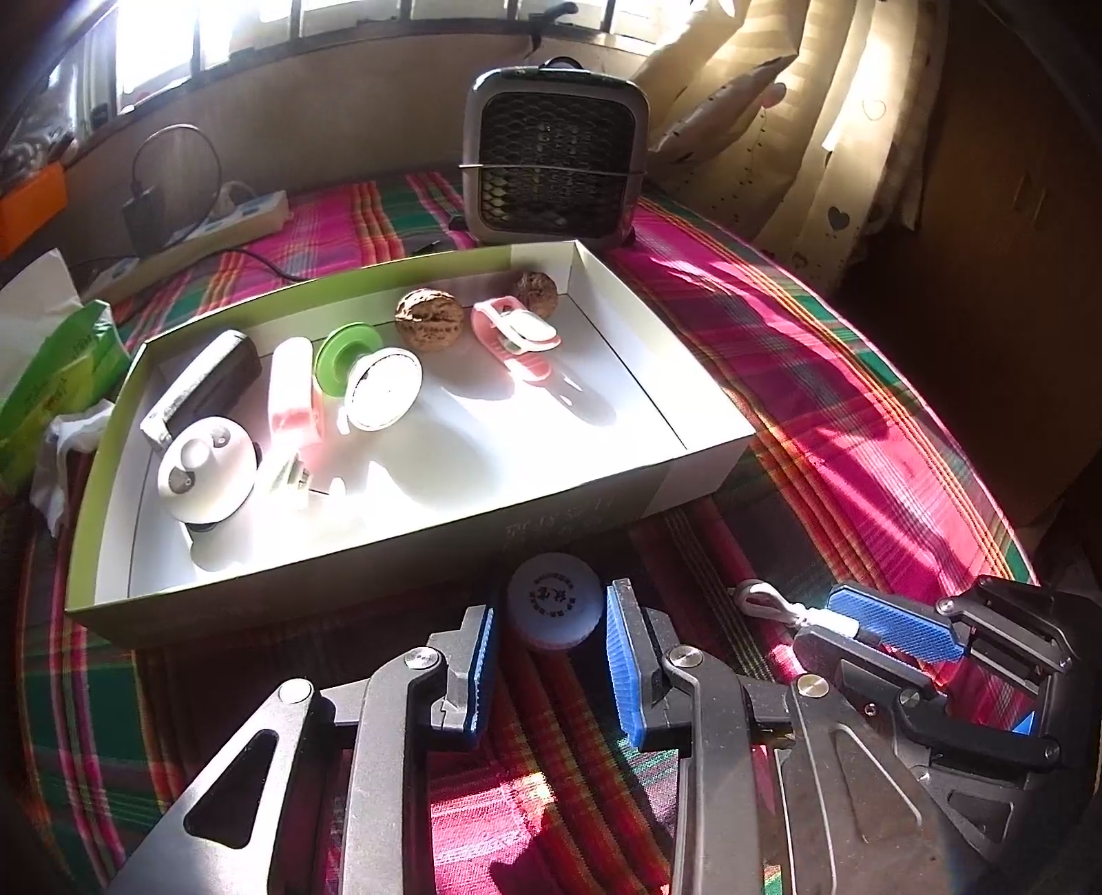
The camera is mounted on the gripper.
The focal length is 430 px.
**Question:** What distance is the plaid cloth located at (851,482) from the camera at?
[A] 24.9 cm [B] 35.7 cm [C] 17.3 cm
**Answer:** [C] 17.3 cm

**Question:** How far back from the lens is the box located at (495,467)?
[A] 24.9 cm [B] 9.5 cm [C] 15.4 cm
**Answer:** [C] 15.4 cm

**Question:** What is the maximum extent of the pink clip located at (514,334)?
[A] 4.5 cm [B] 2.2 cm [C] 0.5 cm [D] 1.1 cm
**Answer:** [A] 4.5 cm

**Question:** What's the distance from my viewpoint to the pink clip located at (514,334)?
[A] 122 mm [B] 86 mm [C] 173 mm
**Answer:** [C] 173 mm

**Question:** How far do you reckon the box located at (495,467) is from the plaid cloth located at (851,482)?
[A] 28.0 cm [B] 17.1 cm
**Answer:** [B] 17.1 cm

